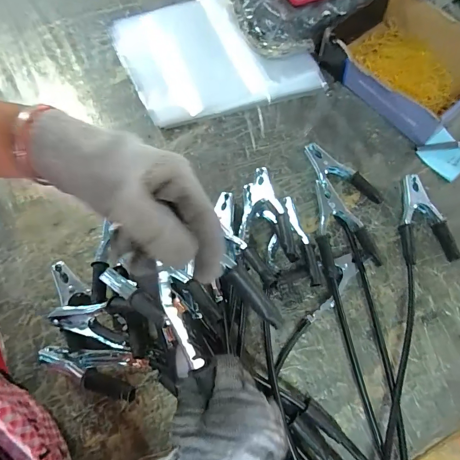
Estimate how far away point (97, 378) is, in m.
0.386
